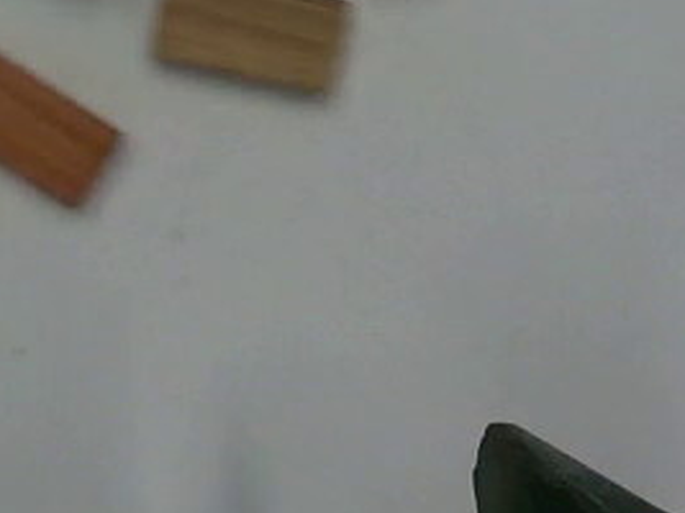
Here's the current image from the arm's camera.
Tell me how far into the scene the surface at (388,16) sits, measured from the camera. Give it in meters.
Roughly 0.339 m
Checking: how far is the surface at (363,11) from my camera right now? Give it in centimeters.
Roughly 33.7 cm
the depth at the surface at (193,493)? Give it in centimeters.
Roughly 35.2 cm
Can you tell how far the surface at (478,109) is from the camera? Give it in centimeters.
Roughly 34.8 cm
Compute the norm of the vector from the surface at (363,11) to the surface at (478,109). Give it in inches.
Roughly 2.0 in
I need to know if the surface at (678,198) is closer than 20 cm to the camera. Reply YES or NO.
NO
